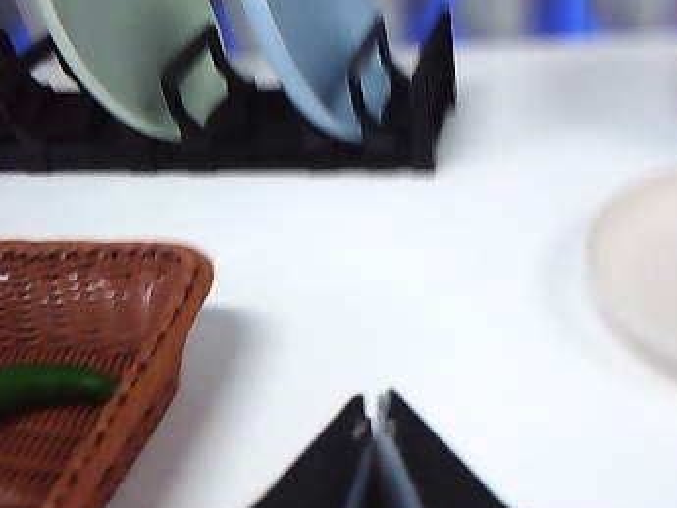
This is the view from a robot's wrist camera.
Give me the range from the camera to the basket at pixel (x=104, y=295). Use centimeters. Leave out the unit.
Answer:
48.4
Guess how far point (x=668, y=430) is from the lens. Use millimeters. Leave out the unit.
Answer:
407
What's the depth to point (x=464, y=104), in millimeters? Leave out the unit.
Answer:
725
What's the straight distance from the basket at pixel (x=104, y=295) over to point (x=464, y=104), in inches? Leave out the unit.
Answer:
14.3
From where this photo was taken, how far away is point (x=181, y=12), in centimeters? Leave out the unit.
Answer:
73.5
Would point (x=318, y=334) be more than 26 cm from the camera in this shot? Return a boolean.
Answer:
True
